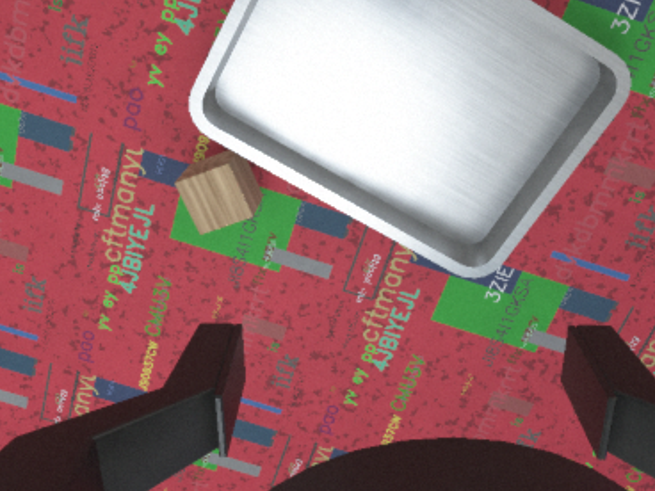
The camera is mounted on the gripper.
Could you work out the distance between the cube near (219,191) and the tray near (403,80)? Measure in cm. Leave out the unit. 13.0
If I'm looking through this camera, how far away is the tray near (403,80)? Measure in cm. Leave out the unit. 41.2
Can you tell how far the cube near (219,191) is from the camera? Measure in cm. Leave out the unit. 41.7
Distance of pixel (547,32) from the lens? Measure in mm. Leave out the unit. 393
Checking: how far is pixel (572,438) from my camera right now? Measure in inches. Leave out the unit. 20.4
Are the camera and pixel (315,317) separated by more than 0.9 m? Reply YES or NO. NO.
